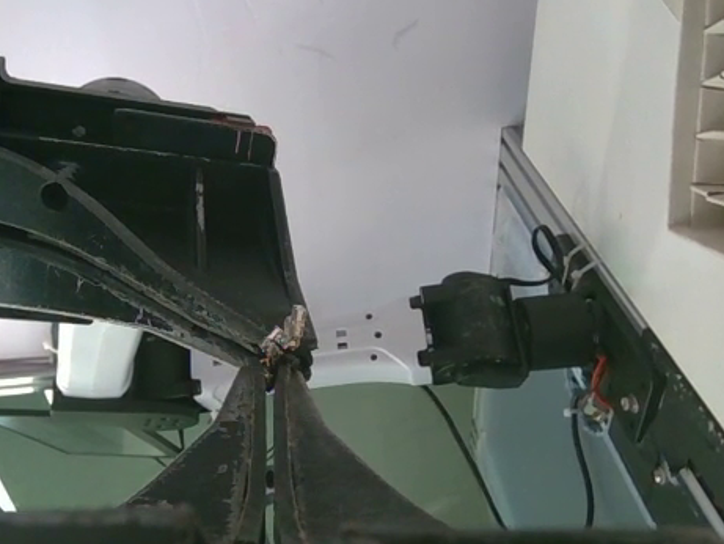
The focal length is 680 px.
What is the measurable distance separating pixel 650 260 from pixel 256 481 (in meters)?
0.474

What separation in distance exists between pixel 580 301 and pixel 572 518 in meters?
0.255

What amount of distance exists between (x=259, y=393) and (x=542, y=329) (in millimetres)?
468

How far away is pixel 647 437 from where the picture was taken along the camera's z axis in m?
0.520

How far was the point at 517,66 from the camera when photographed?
771mm

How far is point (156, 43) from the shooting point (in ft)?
2.304

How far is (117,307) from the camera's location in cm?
17.4

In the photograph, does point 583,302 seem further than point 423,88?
No

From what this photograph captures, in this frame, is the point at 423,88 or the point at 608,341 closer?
the point at 608,341

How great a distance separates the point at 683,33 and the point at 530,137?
45.6cm

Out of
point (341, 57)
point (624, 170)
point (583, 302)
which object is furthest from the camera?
point (341, 57)

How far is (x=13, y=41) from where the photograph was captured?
68.0 cm

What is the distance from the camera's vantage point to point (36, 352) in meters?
0.918

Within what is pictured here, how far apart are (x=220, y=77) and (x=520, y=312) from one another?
1.335 ft

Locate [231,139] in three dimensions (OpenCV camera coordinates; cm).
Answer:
(-4.0, -4.1, 20.7)

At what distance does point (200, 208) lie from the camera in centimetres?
19.9

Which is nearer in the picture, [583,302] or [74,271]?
[74,271]

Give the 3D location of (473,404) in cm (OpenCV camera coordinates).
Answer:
(17.7, 21.6, 112.0)

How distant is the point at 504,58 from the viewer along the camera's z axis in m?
0.765

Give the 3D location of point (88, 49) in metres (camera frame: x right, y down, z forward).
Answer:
(-0.290, -0.235, 0.694)

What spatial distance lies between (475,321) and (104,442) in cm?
63.1

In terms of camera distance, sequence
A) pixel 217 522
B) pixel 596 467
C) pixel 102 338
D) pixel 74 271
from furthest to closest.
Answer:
pixel 596 467 → pixel 102 338 → pixel 74 271 → pixel 217 522

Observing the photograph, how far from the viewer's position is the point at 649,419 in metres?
0.512
